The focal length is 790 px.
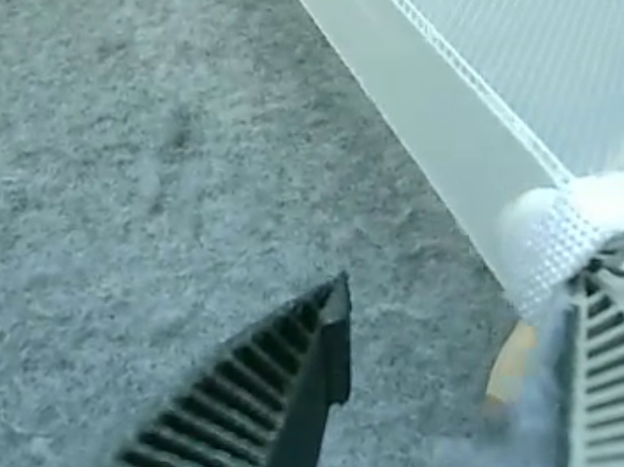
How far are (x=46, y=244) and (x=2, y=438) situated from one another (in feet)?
0.185

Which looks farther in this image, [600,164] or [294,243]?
[294,243]

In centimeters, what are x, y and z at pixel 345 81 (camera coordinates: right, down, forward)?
(1.1, -4.9, 25.3)

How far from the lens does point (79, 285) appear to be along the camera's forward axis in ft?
0.794

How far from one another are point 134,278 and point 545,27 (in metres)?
0.142

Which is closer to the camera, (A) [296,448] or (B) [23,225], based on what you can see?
(A) [296,448]

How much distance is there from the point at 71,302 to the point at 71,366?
19 millimetres

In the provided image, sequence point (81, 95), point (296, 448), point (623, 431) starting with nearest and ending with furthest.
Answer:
point (623, 431) < point (296, 448) < point (81, 95)

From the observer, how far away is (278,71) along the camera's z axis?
259 mm

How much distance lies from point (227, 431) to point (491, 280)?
0.135 m

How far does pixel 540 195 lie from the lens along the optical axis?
0.129 meters

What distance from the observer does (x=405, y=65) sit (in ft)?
0.571

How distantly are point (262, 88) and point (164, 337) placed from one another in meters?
0.085

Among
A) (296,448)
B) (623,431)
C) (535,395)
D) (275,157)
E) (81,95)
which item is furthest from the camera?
(81,95)

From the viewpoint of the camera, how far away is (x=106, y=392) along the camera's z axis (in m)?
0.228

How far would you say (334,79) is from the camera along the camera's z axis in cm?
25.4

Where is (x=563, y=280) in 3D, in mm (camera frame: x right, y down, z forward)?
(39, 7, 122)

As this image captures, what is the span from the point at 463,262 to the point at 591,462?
14.4 cm

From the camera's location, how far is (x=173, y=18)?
0.276m

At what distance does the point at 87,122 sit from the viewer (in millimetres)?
265

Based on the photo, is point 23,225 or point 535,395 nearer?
point 535,395

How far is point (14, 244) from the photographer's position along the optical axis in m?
0.251

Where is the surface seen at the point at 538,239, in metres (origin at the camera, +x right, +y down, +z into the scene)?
(0.037, 0.001, 0.126)
